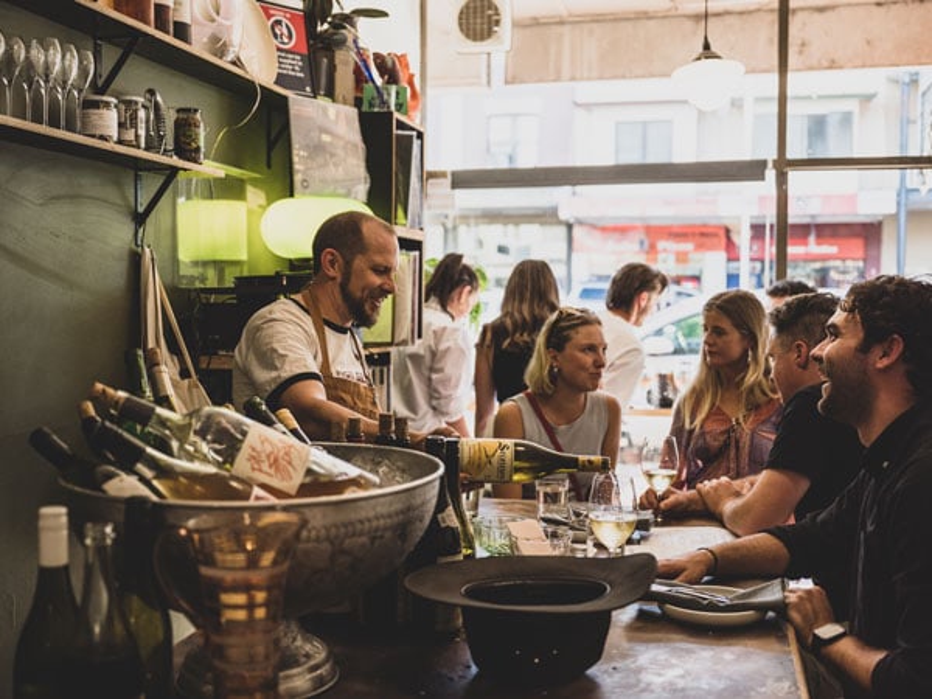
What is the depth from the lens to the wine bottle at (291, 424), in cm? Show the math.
Opposite edges: (278, 409), (308, 444)
True size parallel to the image plane ≈ 7.0 cm
Apparent size = sqrt((308 - 278)^2 + (444 - 409)^2) = 46 px
Focal length ≈ 1000 px
Depth = focal length * true size / apparent size = 1000 * 7.0 / 46 = 152.2 cm
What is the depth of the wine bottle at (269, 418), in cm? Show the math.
Opposite edges: (244, 403), (290, 434)
True size parallel to the image plane ≈ 8.3 cm
Apparent size = sqrt((290 - 244)^2 + (434 - 403)^2) = 55 px
Depth = focal length * true size / apparent size = 1000 * 8.3 / 55 = 150.9 cm
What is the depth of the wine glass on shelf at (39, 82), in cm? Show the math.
Opposite edges: (37, 39), (39, 124)
True size parallel to the image plane ≈ 19.2 cm
Apparent size = sqrt((39 - 37)^2 + (124 - 39)^2) = 85 px
Depth = focal length * true size / apparent size = 1000 * 19.2 / 85 = 225.9 cm
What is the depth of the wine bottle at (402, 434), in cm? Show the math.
Opposite edges: (402, 416), (402, 447)
True size parallel to the image plane ≈ 5.4 cm
Apparent size = 447 - 416 = 31 px
Depth = focal length * true size / apparent size = 1000 * 5.4 / 31 = 174.2 cm
